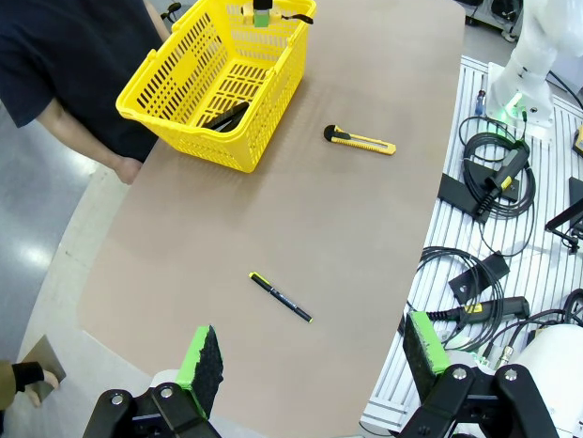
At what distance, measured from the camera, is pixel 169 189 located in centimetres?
66.3

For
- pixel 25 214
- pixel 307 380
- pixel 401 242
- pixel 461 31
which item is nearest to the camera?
pixel 307 380

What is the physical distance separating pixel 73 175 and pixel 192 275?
1.74m

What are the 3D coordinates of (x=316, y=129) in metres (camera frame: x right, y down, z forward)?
(0.052, -0.182, 0.674)

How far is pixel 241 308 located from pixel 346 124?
0.41 m

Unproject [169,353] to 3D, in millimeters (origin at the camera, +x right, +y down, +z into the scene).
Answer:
(-220, 243, 555)

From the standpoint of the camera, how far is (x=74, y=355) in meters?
1.43

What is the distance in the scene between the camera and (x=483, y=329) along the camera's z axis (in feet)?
2.02

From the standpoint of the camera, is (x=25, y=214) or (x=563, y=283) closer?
(x=563, y=283)

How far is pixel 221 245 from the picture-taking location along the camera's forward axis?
0.61m

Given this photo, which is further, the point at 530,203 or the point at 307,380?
the point at 530,203

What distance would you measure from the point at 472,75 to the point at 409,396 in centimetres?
89.4

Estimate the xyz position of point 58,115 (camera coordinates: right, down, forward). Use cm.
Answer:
(-54.1, -24.3, 63.5)

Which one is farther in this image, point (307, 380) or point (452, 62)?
point (452, 62)

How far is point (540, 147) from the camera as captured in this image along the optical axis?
76.1 cm

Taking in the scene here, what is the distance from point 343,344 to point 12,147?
290.0 centimetres

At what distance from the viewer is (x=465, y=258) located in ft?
2.19

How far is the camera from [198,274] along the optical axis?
1.965 ft

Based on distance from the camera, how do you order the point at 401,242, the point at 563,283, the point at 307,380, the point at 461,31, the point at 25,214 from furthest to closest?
the point at 25,214, the point at 461,31, the point at 563,283, the point at 401,242, the point at 307,380

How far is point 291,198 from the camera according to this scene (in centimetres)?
62.9

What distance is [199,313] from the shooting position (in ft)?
1.89

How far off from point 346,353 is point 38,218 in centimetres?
212.1

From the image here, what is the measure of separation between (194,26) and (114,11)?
0.660 ft
